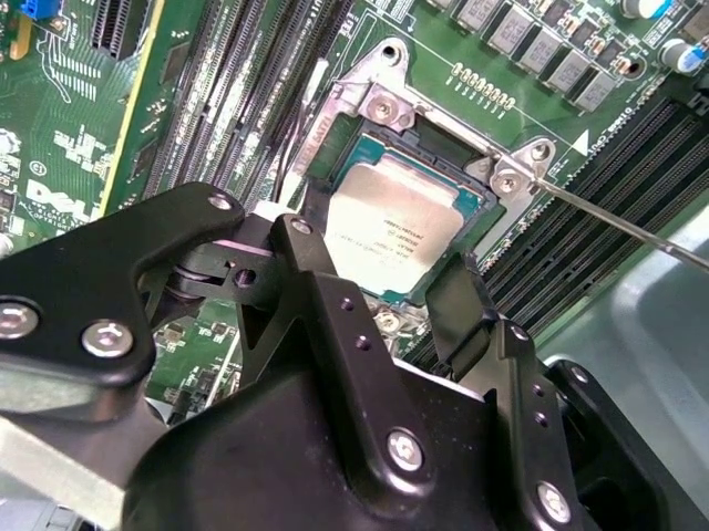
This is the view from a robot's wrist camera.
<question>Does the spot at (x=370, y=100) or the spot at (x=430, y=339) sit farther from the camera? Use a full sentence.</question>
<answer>From the camera's viewpoint, the farther of the spot at (x=370, y=100) and the spot at (x=430, y=339) is the spot at (x=430, y=339).</answer>
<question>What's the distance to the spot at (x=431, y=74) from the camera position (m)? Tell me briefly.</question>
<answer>The spot at (x=431, y=74) sits 0.125 m from the camera.</answer>
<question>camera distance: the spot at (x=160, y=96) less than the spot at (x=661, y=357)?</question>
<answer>yes</answer>
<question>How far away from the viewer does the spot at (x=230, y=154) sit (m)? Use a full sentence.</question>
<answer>From the viewpoint of this photo, the spot at (x=230, y=154) is 0.138 m away.</answer>
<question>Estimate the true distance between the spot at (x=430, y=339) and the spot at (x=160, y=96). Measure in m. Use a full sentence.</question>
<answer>Taking depth into account, the spot at (x=430, y=339) and the spot at (x=160, y=96) are 0.132 m apart.</answer>
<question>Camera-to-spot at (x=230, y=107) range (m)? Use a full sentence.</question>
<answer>The z-distance from the camera to the spot at (x=230, y=107) is 0.130 m.</answer>
